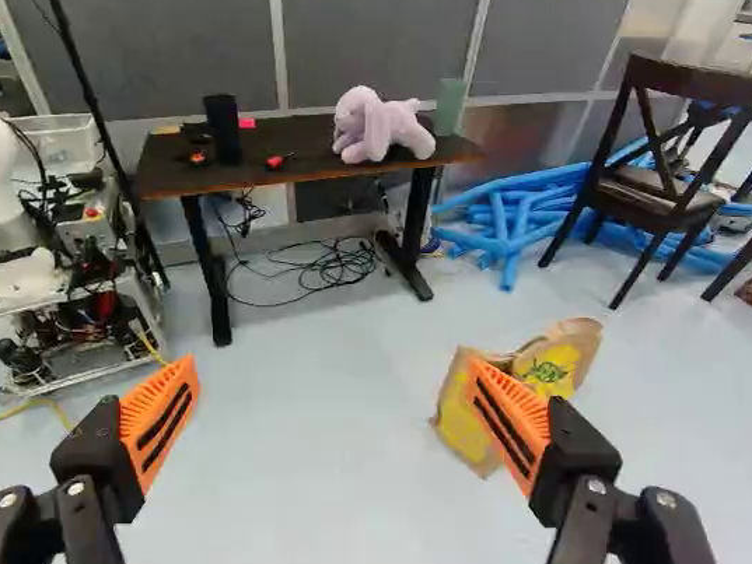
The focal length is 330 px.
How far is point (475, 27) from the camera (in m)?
1.408
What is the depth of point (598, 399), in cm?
113.7
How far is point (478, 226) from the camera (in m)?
1.943
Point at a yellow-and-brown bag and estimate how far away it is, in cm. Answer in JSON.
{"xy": [563, 365], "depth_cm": 100.9}
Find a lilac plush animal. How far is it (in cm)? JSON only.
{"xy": [384, 126], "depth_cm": 93.9}
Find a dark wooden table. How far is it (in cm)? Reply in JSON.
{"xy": [174, 172], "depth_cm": 95.7}
